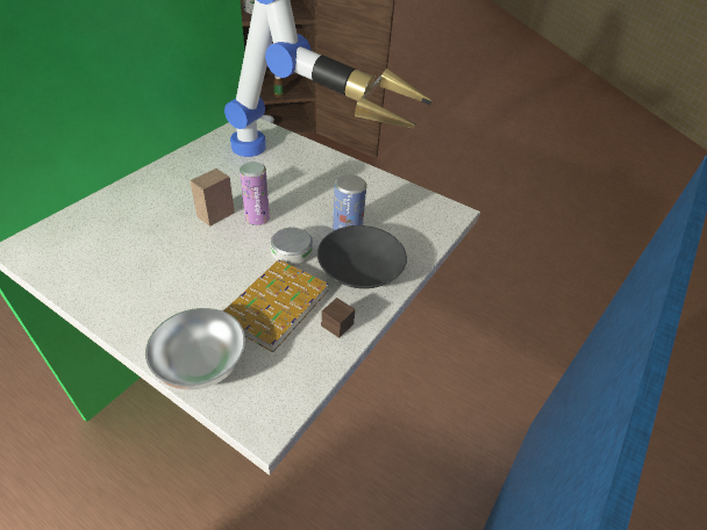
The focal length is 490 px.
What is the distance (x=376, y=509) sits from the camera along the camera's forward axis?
1309 mm

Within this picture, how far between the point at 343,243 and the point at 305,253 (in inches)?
3.57

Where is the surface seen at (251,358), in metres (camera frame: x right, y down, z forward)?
(-0.172, 0.159, 0.831)

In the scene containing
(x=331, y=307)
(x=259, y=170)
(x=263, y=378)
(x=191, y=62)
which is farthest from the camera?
(x=191, y=62)

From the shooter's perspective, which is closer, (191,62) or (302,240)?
(302,240)

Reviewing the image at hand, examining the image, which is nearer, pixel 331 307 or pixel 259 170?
pixel 331 307

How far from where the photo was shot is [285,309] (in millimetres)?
886

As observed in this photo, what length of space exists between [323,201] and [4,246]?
66.1cm

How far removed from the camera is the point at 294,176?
4.010 feet

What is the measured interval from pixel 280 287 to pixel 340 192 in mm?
229

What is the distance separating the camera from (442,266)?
2.001 meters

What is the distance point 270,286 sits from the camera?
92.5 cm

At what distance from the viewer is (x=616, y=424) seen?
50.5 centimetres

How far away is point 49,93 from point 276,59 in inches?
17.34

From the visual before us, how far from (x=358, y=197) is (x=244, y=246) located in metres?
0.260

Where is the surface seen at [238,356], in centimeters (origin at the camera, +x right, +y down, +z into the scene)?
(-18.1, 14.4, 77.5)

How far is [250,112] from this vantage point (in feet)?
3.918

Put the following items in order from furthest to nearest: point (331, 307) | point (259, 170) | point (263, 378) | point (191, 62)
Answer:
point (191, 62), point (259, 170), point (331, 307), point (263, 378)

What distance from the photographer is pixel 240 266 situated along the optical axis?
98.5 centimetres

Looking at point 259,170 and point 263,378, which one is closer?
point 263,378

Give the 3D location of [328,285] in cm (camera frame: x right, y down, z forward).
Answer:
(-4.9, 4.0, 96.4)

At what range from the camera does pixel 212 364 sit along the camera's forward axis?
81.3cm

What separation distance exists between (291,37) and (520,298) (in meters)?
1.322
